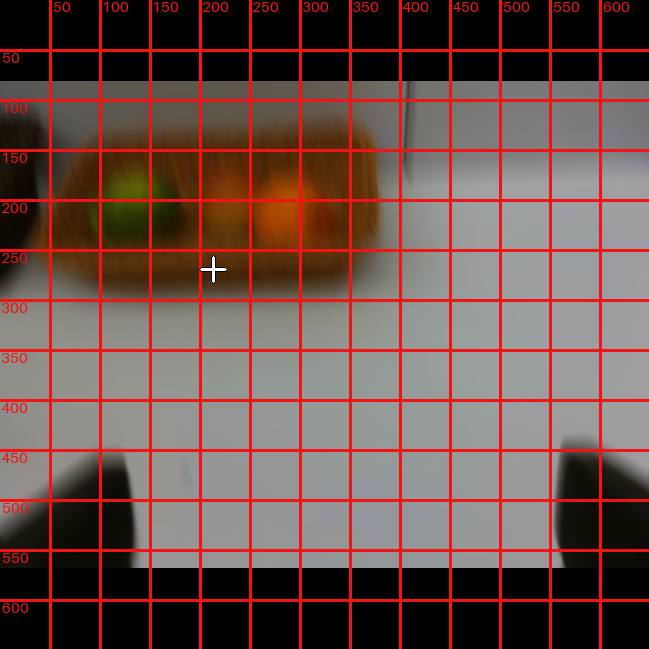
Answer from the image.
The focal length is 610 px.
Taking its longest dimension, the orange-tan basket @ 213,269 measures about 300 millimetres.
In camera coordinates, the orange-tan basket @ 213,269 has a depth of 542 millimetres.
